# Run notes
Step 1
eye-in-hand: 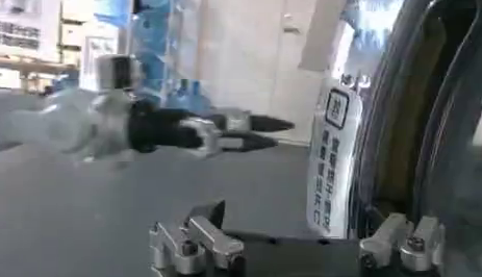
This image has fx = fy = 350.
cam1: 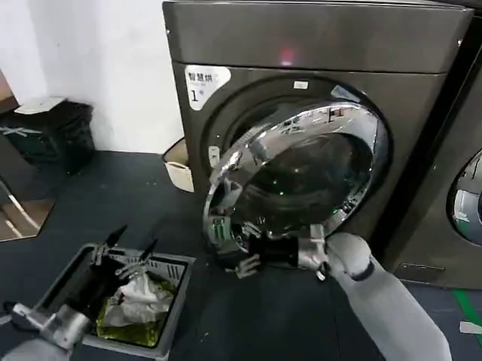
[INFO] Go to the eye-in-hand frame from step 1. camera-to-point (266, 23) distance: 3.52m
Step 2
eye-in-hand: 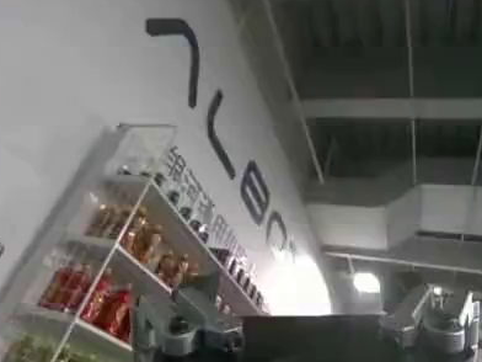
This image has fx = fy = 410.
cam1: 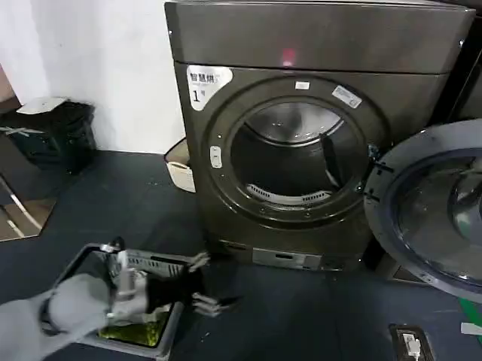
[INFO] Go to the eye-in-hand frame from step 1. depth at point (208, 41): 3.54m
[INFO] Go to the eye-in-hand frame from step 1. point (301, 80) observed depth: 3.60m
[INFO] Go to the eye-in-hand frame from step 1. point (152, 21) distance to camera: 3.23m
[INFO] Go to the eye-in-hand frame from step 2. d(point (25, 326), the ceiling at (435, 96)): 3.53m
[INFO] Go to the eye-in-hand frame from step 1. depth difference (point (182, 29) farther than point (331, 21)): 2.18m
